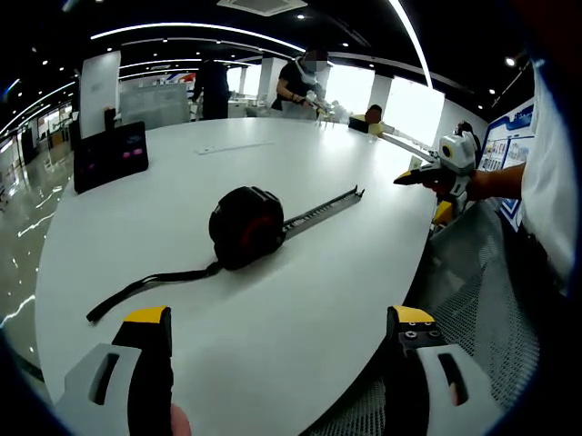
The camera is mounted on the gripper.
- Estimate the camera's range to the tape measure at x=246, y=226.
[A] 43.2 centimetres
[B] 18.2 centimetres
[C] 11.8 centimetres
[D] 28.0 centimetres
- [B]
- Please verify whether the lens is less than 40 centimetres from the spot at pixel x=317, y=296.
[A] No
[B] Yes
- [B]
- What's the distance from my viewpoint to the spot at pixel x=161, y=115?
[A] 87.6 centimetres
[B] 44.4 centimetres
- [A]
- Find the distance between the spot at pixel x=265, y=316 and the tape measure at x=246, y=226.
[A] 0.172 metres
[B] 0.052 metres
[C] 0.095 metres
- [C]
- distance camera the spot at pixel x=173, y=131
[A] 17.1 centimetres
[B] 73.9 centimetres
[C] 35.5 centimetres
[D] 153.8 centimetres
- [B]
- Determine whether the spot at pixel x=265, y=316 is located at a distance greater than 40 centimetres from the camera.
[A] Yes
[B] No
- [B]
